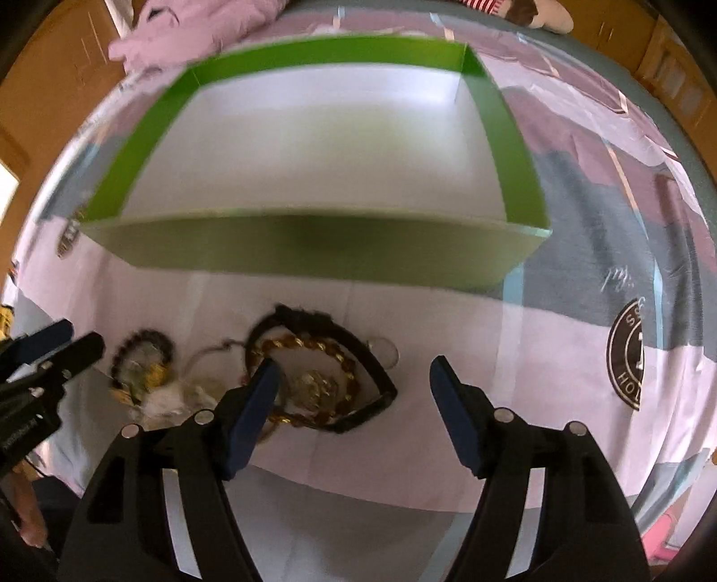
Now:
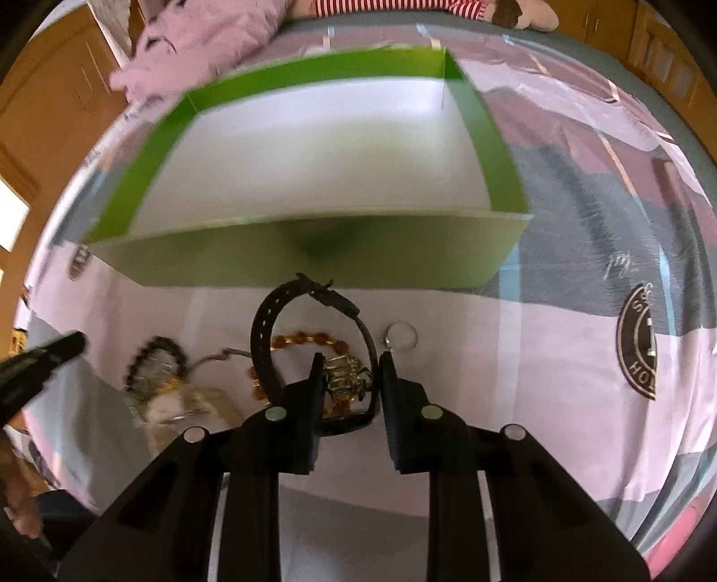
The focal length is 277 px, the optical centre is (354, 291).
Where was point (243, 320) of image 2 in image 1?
[245, 308]
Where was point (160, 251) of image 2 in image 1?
[158, 237]
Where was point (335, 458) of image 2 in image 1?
[337, 453]
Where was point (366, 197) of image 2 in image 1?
[374, 188]
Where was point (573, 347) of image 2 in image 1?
[568, 353]
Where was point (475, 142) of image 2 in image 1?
[491, 144]
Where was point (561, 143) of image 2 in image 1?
[570, 151]
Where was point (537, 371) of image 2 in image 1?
[533, 375]
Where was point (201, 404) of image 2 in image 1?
[204, 398]
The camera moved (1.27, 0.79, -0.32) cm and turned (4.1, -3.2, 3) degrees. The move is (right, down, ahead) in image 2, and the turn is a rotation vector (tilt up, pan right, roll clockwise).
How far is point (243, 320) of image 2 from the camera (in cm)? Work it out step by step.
Match in image 1: (245, 308)
Lens distortion: small
With the camera's turn undone = (245, 308) rotated by (-4.1, 3.2, -3) degrees = (263, 333)
Shift in x = 263 - 243 = 20 px
Pixels from centre = 263 - 354 = -91 px
Depth = (focal length * move right - pixels from centre * move ahead) / shift = (277 * 1.27 - (-91) * (-0.32)) / 20 = (351.79 - 29.12) / 20 = 322.67 / 20 = 16.1 cm
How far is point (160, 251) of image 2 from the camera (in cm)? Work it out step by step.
Match in image 1: (158, 237)
Lens distortion: too large to triangulate
Estimated depth: about 13.1 cm
